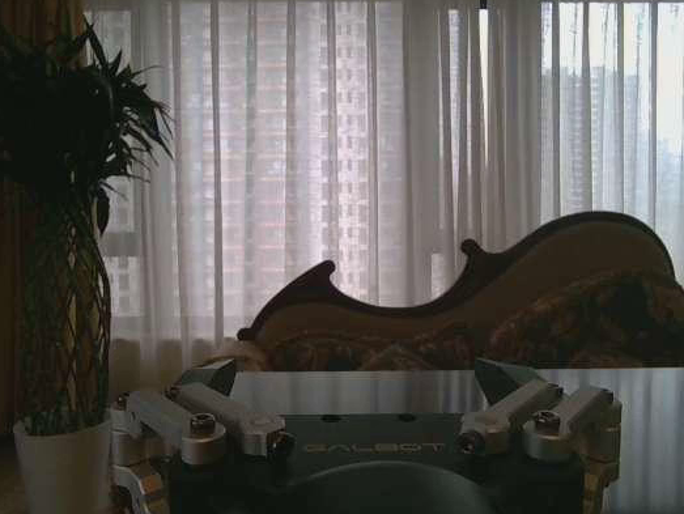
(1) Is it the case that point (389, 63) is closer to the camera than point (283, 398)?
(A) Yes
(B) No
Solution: (B) No
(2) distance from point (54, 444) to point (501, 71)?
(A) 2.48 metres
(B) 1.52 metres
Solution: (A) 2.48 metres
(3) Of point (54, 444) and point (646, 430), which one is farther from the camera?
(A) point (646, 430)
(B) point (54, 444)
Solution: (B) point (54, 444)
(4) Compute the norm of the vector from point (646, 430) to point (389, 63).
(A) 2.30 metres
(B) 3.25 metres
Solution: (A) 2.30 metres
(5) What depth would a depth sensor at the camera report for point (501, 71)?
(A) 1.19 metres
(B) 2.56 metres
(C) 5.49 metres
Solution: (B) 2.56 metres
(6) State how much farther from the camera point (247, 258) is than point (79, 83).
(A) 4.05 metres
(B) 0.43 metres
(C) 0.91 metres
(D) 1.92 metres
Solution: (C) 0.91 metres
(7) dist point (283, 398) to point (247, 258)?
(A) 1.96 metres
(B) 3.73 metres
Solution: (A) 1.96 metres
